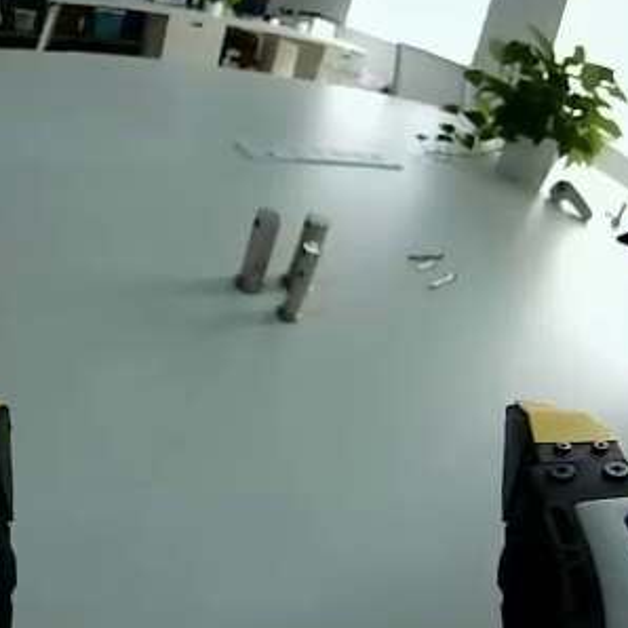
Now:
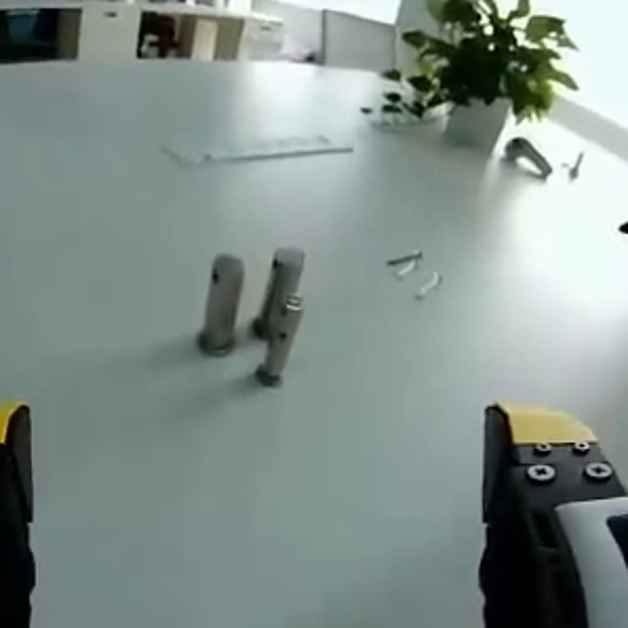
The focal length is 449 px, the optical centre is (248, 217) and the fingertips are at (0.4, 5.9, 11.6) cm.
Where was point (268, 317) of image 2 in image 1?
[294, 270]
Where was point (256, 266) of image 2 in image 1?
[290, 226]
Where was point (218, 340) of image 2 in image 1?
[250, 283]
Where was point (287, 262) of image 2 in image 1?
[315, 223]
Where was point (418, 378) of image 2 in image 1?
[418, 345]
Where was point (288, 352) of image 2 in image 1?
[304, 291]
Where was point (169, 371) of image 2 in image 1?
[202, 300]
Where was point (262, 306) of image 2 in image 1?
[291, 263]
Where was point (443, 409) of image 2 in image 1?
[436, 374]
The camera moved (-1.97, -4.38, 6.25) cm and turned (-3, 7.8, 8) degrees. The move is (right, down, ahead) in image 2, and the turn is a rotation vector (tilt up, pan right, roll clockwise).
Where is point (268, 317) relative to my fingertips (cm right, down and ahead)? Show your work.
Match in image 1: (294, 270)
Lens distortion: small
Corrected for the turn = (294, 270) rotated by (3, -7.8, -8) degrees = (238, 244)
Shift in y = 244 - 317 = -73 px
Pixels from centre = 244 - 217 = 27 px
Depth = (focal length × move down - pixels from centre × move ahead) / shift = (449 × (-4.38) - 27 × 6.25) / (-73) = (-1966.62 - 168.75) / (-73) = -2135.37 / (-73) = 29.3 cm
Right of the camera = (x - centre x) × depth / focal length = (268 - 248) × 29.3 / 449 = 1.3 cm
Down from the camera = (y - centre y) × depth / focal length = (317 - 217) × 29.3 / 449 = 6.5 cm
Offset = (right, down, depth) - fingertips = (1.3, 6.5, 29.3) - (0.4, 5.9, 11.6) = (0.9, 0.6, 17.7) cm
Between the fingers? no
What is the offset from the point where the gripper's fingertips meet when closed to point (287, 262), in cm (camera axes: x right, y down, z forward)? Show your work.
Match in image 1: (315, 223)
Lens distortion: small
Corrected for the turn = (315, 223) rotated by (3, -7.8, -8) degrees = (252, 195)
Shift in y = 195 - 262 = -67 px
Pixels from centre = 195 - 217 = -22 px
Depth = (focal length × move down - pixels from centre × move ahead) / shift = (449 × (-4.38) - (-22) × 6.25) / (-67) = (-1966.62 - (-137.5)) / (-67) = -1829.12 / (-67) = 27.3 cm
Right of the camera = (x - centre x) × depth / focal length = (287 - 248) × 27.3 / 449 = 2.4 cm
Down from the camera = (y - centre y) × depth / focal length = (262 - 217) × 27.3 / 449 = 2.7 cm
Offset = (right, down, depth) - fingertips = (2.4, 2.7, 27.3) - (0.4, 5.9, 11.6) = (2.0, -3.2, 15.7) cm
Between the fingers? no
